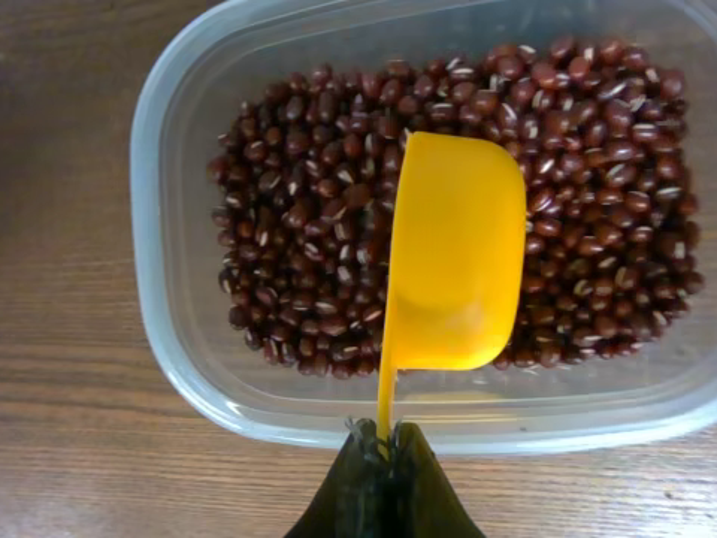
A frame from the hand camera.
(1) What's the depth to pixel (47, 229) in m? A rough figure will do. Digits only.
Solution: 0.24
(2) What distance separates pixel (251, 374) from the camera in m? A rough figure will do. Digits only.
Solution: 0.20
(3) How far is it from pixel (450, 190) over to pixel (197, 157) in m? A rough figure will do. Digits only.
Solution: 0.08
